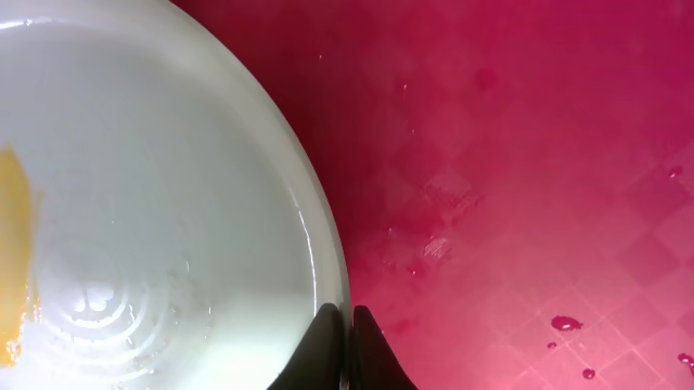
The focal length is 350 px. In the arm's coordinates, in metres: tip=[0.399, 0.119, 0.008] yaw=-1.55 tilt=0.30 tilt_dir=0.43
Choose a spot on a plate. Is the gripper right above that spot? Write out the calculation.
Plate: pixel (142, 195)
Where the gripper would land: (349, 299)
Offset right in the image ≈ -0.065 m
Offset up in the image ≈ 0.031 m
Image right, in the arm's axes = (cos(yaw), sin(yaw)) = (cos(-1.55), sin(-1.55)) = (0.021, -1.000)
Image up, in the arm's axes = (-sin(yaw), cos(yaw)) = (1.000, 0.021)
Move = offset right × image right + offset up × image up = -0.065 × (0.021, -1.000) + 0.031 × (1.000, 0.021) = (0.030, 0.066) m
Target = tip + move = (0.399, 0.119) + (0.030, 0.066) = (0.429, 0.185) m
Distance to move = √(0.030² + 0.066²) = 0.072 m
Lined up (within 0.02 m)? 0.072 ≥ 0.02, so no
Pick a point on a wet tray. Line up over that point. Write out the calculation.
Wet tray: pixel (521, 163)
Where the gripper would land: (349, 299)
Offset right in the image ≈ 0.047 m
Offset up in the image ≈ 0.043 m
Image right, in the arm's axes = (cos(yaw), sin(yaw)) = (cos(-1.55), sin(-1.55)) = (0.021, -1.000)
Image up, in the arm's axes = (-sin(yaw), cos(yaw)) = (1.000, 0.021)
Move = offset right × image right + offset up × image up = 0.047 × (0.021, -1.000) + 0.043 × (1.000, 0.021) = (0.044, -0.046) m
Target = tip + move = (0.399, 0.119) + (0.044, -0.046) = (0.443, 0.073) m
Distance to move = √(0.044² + (-0.046)²) = 0.064 m
Already lined up (within 0.02 m)? 0.064 ≥ 0.02, so no
